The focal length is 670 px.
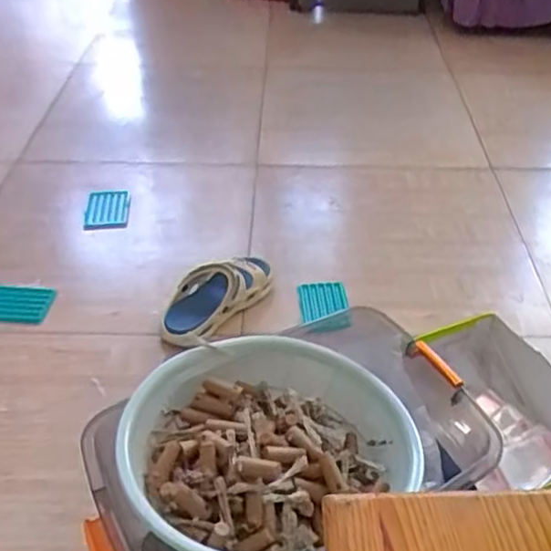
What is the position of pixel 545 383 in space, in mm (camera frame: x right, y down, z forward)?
(438, 176, 1082)

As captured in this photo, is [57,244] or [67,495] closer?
[67,495]

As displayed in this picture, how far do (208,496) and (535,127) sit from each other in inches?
56.12

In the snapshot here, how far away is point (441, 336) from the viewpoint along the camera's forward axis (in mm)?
1105

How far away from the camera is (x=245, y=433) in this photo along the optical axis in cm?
79.1

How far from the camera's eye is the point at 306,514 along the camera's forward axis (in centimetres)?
74.4

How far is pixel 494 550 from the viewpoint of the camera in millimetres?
374

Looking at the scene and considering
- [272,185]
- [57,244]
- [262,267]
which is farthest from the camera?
[272,185]

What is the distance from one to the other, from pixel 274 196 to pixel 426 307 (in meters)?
0.478

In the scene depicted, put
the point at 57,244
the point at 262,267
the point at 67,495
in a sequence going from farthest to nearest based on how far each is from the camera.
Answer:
the point at 57,244
the point at 262,267
the point at 67,495

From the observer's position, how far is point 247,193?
157.9 centimetres

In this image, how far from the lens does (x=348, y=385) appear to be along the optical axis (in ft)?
2.855

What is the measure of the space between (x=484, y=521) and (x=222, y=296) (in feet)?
2.925

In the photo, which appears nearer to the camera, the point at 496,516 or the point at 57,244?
the point at 496,516

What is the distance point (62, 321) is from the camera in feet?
4.174

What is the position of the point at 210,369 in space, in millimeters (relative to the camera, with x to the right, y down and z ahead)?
(-82, 119, 865)

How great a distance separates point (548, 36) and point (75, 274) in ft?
5.311

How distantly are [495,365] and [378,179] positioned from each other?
0.630 m

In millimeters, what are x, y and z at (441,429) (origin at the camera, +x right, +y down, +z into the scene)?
(259, 239, 1048)

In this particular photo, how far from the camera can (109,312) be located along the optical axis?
1279 mm

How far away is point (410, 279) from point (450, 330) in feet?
0.833

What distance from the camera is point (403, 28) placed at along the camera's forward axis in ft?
7.130
